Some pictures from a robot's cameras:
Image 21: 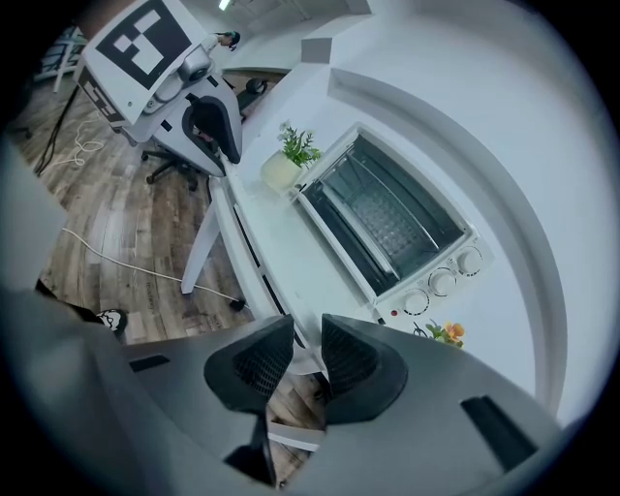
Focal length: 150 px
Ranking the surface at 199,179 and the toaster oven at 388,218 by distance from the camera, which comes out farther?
That would be the surface at 199,179.

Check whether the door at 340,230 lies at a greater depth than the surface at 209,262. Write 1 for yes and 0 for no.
0

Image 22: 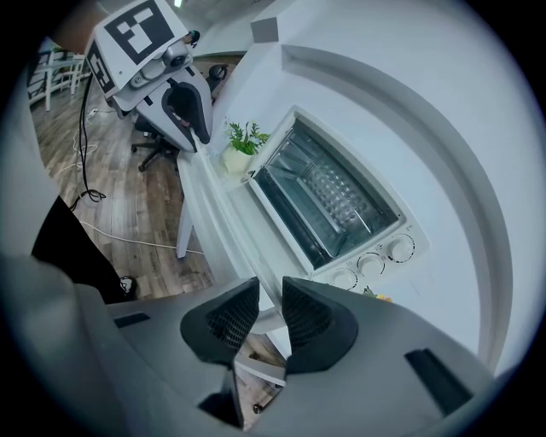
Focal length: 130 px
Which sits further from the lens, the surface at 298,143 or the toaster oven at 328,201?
The toaster oven at 328,201 is more distant.

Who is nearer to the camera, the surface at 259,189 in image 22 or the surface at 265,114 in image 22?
Going with the surface at 259,189 in image 22.

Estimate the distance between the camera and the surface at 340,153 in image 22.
Approximately 0.226 m.

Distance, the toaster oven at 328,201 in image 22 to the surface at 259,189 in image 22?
Just about 0.279 m.

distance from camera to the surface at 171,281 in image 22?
Depth: 0.648 m.

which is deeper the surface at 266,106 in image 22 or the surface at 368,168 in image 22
The surface at 266,106 in image 22, I'd say.

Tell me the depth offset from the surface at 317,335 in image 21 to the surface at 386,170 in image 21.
The surface at 386,170 in image 21 is farther by 0.210 m.

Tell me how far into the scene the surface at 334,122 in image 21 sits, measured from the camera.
Estimated at 0.809 m.

